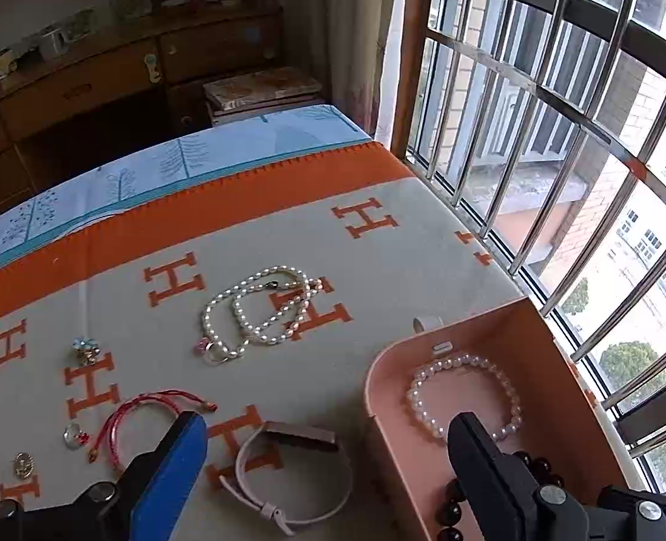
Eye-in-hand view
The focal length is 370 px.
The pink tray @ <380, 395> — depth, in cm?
21.7

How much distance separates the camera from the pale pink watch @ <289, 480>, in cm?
19.0

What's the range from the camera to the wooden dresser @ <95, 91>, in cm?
79.2

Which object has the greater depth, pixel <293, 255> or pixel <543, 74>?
pixel <543, 74>

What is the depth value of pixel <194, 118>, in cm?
99.4

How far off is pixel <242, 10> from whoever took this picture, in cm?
85.6

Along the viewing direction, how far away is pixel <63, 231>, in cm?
32.8

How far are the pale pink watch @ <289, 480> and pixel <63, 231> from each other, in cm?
34.5

